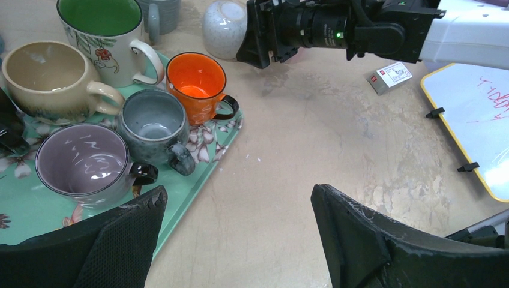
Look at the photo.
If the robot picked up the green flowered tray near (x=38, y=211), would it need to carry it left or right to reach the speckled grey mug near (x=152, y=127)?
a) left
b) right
b
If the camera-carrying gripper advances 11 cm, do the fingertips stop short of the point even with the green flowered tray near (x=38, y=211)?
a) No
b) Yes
a
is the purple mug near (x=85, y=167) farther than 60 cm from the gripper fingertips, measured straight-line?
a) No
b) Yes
a
